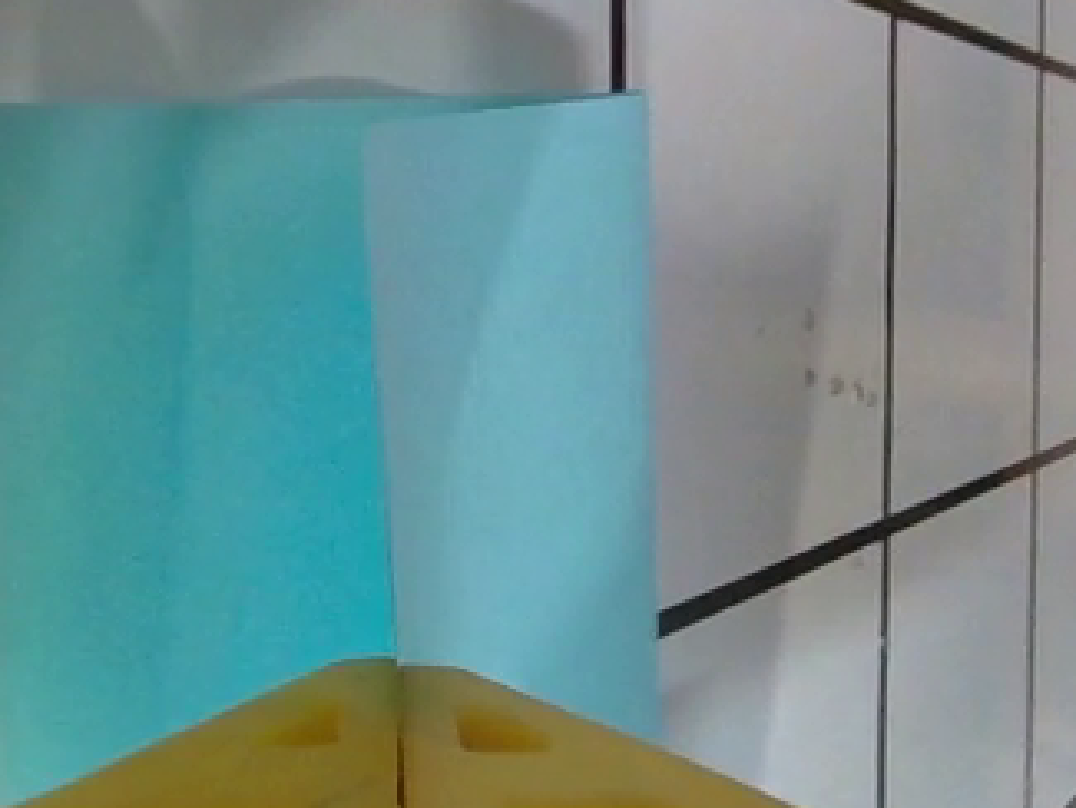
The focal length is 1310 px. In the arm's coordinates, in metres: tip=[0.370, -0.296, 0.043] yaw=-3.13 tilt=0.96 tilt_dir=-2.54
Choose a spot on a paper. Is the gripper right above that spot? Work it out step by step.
Paper: pixel (316, 405)
Going straight down, the gripper lands at: (124, 655)
Gap right in the image ≈ 0.019 m
Gap up in the image ≈ 0.021 m
Image right, in the arm's axes = (cos(yaw), sin(yaw)) = (cos(-3.13), sin(-3.13)) = (-1.000, -0.012)
Image up, in the arm's axes = (-sin(yaw), cos(yaw)) = (0.012, -1.000)
Move = gap right × image right + gap up × image up = 0.019 × (-1.000, -0.012) + 0.021 × (0.012, -1.000) = (-0.019, -0.021) m
Target = tip + move = (0.370, -0.296) + (-0.019, -0.021) = (0.351, -0.317) m
Distance to move = √((-0.019)² + (-0.021)²) = 0.028 m
Lined up (within 0.02 m)? 0.028 ≥ 0.02, so no
